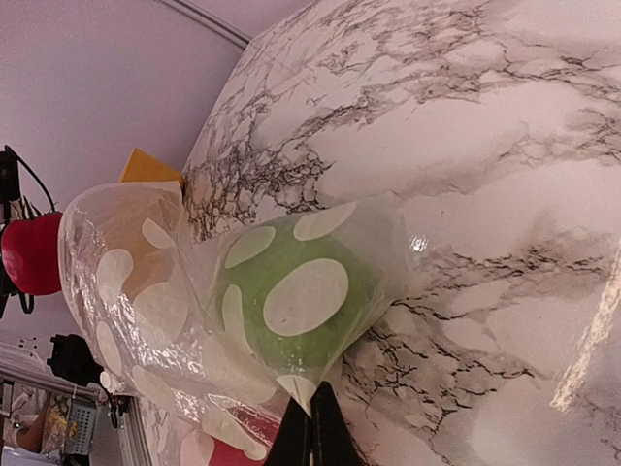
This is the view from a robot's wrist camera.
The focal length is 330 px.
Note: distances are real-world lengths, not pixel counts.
point (326, 31)–point (299, 130) distance: 15.5 centimetres.
point (282, 426) depth: 7.1 centimetres.
est. distance point (282, 426) to point (388, 205): 14.8 centimetres.
